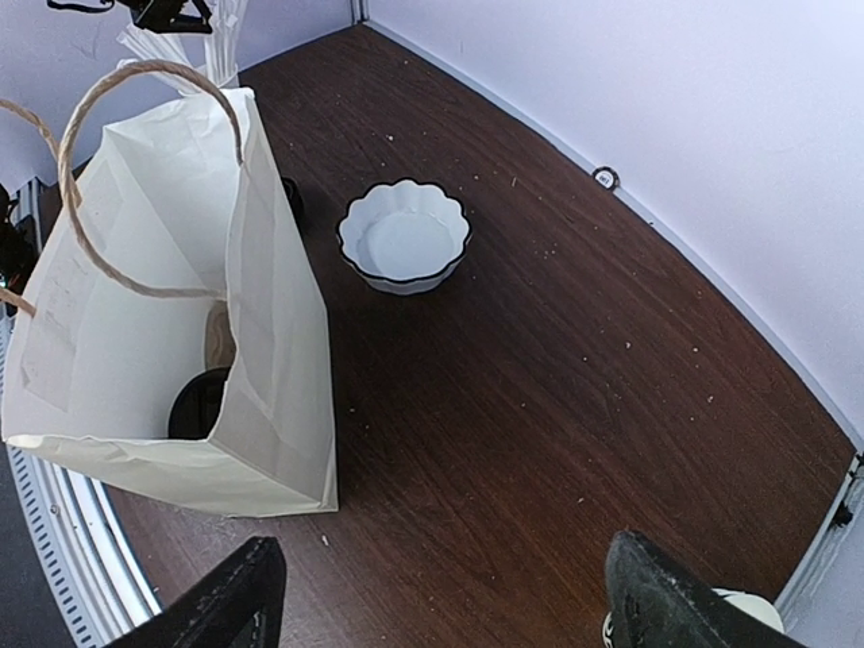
I need the approach-axis distance from the fingertips to the scalloped white bowl seen at (402,232). Answer: 44.3 cm
fingertips to the white paper bag seen at (181,216), full move in tool frame pls Answer: left: 20.0 cm, up: 3.7 cm and forward: 25.0 cm
Which way is the scalloped white bowl seen at (402,232) from the gripper, left or right? Answer: left
